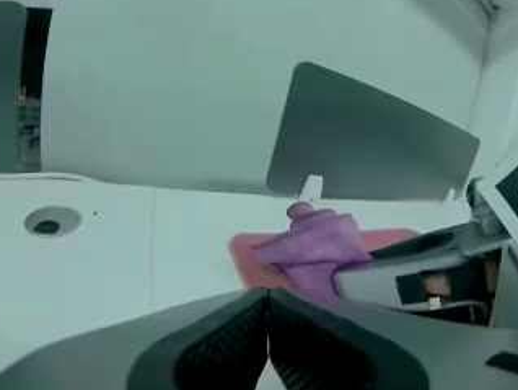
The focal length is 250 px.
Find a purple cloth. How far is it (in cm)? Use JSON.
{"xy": [320, 242], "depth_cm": 19.2}
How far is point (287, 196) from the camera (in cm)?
47.7
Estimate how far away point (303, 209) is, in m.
0.222
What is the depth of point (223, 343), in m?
0.073
